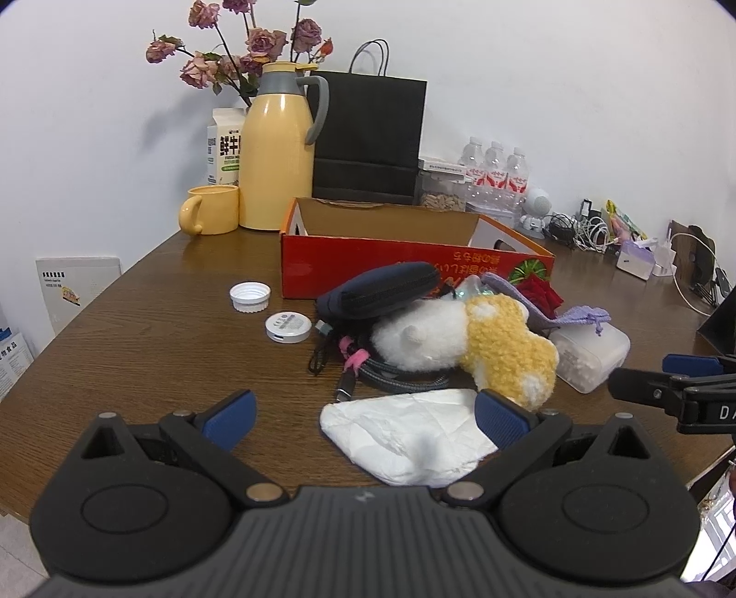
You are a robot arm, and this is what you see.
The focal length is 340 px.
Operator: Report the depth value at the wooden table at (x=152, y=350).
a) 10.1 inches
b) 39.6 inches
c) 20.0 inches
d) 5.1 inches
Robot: a)
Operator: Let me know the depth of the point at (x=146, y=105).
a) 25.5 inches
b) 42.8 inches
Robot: a)
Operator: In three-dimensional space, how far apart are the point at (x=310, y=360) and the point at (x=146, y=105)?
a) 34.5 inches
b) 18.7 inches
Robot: a)
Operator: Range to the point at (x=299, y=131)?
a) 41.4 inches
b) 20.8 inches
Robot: b)
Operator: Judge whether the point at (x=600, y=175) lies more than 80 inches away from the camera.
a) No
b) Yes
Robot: a)
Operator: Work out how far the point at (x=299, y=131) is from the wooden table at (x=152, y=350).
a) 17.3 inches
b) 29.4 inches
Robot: a)
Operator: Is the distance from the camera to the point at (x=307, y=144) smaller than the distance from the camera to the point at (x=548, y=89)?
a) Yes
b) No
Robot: a)
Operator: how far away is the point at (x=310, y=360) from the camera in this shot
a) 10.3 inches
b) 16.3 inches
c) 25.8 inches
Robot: a)
